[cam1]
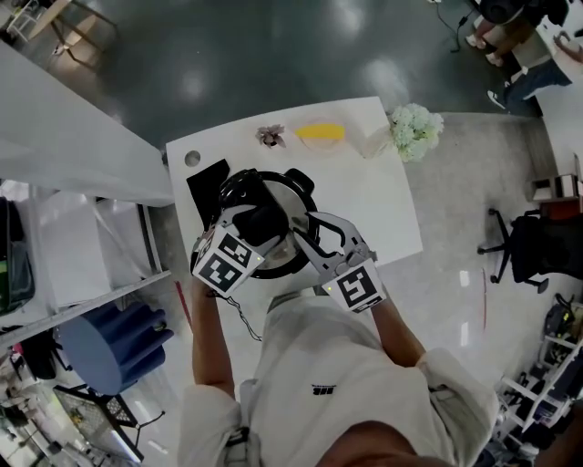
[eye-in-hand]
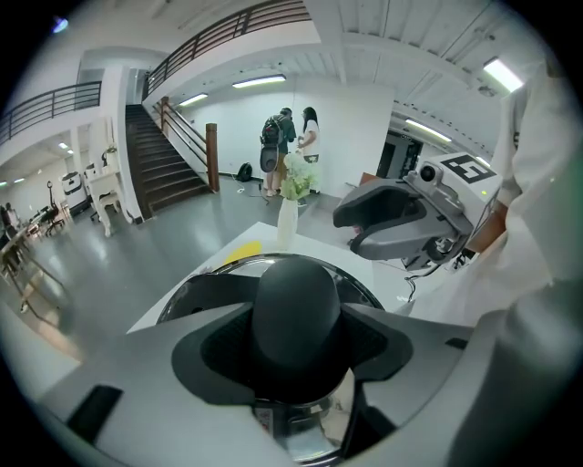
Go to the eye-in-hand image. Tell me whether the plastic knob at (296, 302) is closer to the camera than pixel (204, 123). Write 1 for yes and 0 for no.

1

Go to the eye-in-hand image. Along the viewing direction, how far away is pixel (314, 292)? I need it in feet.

around 0.3 ft

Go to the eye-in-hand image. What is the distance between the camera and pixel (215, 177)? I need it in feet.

around 7.7 ft

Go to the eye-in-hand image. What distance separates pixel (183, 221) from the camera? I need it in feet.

around 5.2 ft

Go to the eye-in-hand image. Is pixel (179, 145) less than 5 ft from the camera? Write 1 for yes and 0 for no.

0

